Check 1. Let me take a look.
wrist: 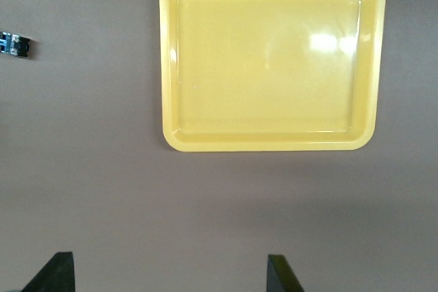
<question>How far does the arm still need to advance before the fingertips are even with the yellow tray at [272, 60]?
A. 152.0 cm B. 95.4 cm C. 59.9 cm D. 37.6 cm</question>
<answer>D.</answer>
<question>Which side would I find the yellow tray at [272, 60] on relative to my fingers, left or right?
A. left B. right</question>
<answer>B.</answer>
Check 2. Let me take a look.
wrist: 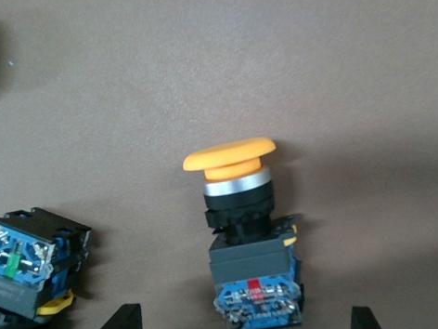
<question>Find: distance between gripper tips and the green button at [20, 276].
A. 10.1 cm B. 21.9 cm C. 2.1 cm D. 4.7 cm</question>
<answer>A.</answer>
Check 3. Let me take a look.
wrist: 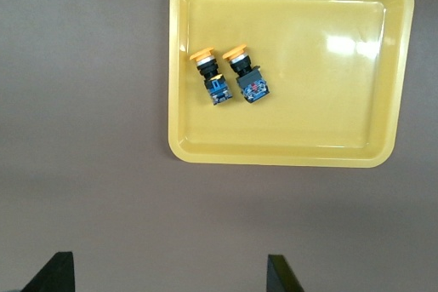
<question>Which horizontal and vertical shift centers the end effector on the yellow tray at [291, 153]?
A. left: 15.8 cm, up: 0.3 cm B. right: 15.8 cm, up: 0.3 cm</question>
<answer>B.</answer>
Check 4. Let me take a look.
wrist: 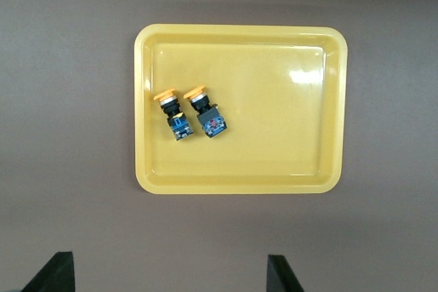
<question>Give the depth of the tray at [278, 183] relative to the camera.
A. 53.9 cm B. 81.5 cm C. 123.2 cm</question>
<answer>A.</answer>
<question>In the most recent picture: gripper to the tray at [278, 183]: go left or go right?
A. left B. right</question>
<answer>B.</answer>
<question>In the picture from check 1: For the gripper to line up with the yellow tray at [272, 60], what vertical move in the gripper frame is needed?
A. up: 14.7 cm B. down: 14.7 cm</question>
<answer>A.</answer>
